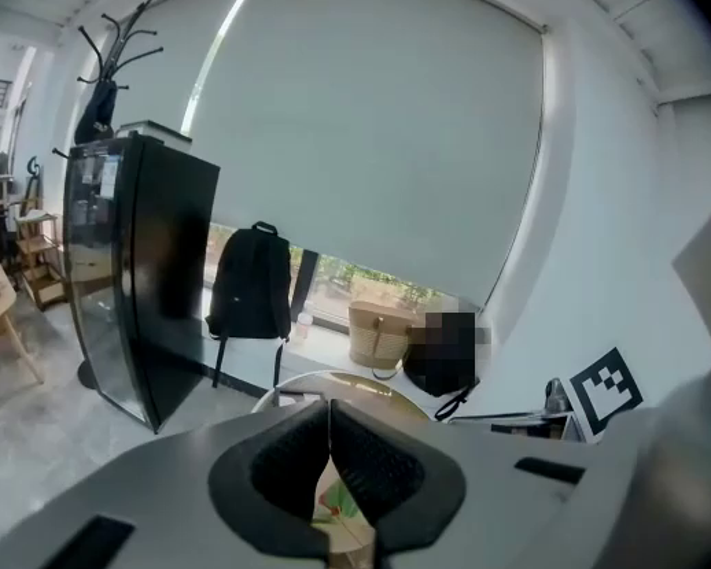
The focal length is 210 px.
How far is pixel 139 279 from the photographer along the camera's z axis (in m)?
0.41

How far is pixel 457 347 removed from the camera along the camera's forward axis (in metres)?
0.75

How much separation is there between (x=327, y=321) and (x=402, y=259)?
52.0cm

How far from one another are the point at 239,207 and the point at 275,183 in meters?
0.21

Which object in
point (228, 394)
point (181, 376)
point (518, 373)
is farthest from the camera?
point (228, 394)

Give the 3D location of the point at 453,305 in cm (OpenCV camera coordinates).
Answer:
(53.9, 10.7, 109.8)

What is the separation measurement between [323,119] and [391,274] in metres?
0.78

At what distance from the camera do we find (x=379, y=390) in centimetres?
74.4

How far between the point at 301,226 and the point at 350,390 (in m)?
0.73

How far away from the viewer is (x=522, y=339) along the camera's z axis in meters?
0.78

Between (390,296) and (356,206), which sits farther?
(390,296)

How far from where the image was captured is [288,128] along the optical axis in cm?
80.5

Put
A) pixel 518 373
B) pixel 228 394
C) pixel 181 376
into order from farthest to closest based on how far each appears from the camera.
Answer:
pixel 228 394, pixel 518 373, pixel 181 376

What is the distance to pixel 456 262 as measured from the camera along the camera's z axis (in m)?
0.97

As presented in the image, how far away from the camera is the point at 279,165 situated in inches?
33.33

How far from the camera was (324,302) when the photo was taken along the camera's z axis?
46.52 inches

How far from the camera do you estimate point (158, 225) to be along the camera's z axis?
17.25 inches

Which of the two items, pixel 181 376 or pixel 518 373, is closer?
pixel 181 376

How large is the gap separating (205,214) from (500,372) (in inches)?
55.96

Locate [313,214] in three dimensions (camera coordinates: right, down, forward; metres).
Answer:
(-0.185, -0.320, 0.908)

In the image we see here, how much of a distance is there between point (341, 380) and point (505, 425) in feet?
2.14

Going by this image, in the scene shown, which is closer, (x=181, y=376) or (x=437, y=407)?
(x=181, y=376)

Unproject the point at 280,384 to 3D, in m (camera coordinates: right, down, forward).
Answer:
(-0.225, 0.307, 0.565)
